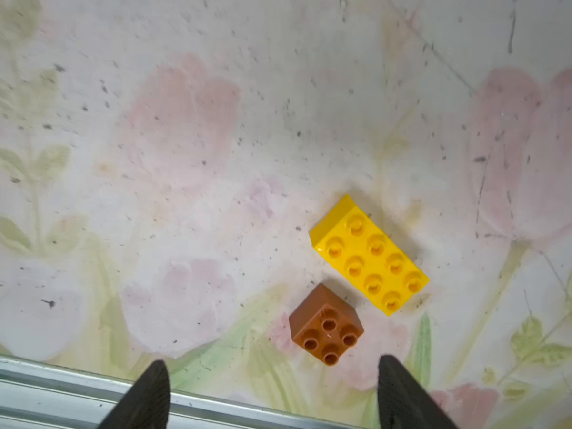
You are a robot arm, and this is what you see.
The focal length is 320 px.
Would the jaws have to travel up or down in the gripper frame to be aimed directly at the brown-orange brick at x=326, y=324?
down
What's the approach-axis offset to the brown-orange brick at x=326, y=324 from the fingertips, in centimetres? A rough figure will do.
8
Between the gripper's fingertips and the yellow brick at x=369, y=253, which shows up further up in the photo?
the yellow brick at x=369, y=253
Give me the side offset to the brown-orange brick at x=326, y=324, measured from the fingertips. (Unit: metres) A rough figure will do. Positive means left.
-0.03
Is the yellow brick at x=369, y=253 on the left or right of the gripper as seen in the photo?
right
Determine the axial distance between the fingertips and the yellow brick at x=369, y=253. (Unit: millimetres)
80
